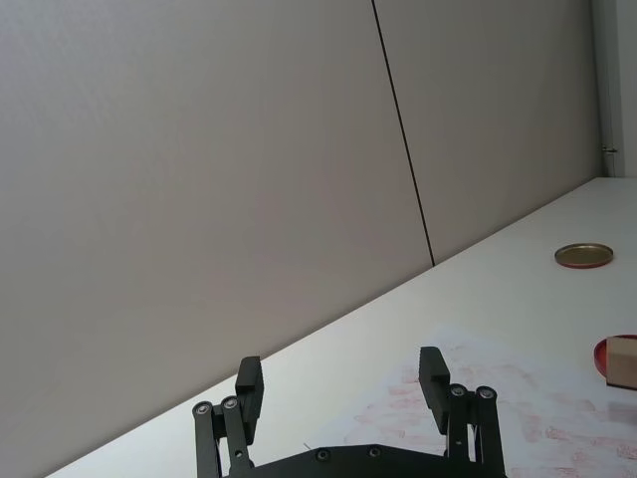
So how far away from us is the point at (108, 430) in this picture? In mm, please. 428 millimeters
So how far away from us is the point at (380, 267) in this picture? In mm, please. 575 millimeters
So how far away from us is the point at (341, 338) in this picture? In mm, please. 431 millimeters
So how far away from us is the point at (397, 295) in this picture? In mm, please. 475 millimeters
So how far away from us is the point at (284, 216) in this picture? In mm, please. 496 millimeters
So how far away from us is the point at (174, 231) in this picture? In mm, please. 432 millimeters
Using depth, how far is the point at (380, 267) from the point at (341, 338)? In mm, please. 172 millimeters
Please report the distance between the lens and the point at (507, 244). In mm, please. 513 millimeters
